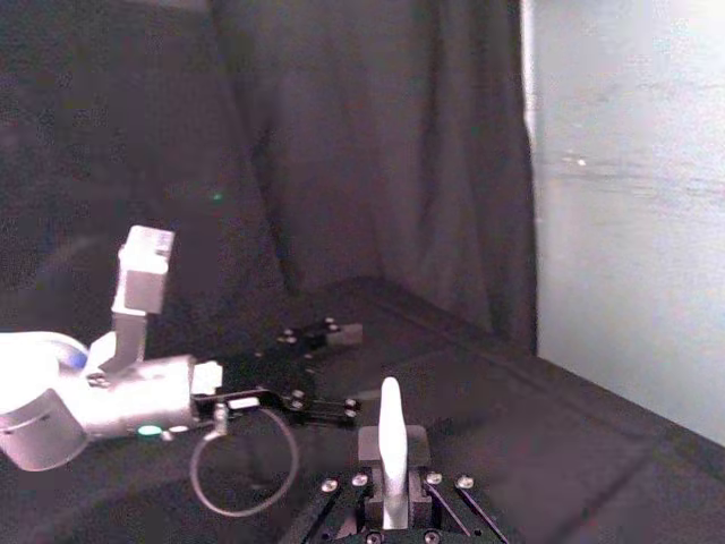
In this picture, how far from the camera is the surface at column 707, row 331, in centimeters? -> 65.7 centimeters.
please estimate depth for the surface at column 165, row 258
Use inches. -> 10.9 inches.
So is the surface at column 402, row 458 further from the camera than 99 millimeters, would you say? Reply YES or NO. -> YES.
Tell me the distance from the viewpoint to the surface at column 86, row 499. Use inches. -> 16.9 inches.
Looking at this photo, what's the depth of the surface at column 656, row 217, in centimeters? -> 67.3 centimeters.
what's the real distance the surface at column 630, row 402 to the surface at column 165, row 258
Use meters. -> 0.447 meters.
